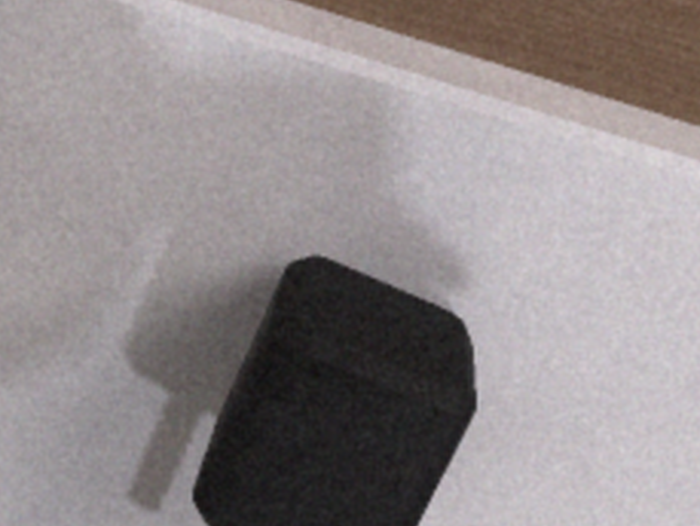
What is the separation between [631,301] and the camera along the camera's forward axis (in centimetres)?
20.2

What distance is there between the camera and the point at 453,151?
196 millimetres

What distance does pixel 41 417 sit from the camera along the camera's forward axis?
0.697 feet

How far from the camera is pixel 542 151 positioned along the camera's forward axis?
0.196 meters

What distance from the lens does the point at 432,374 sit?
0.178 meters

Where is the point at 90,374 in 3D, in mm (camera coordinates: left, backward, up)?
(36, -210, -16)

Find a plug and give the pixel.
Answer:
(331, 435)

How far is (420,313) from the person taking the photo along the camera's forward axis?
19.5 cm

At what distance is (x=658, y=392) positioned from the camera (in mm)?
206

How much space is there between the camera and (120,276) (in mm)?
205
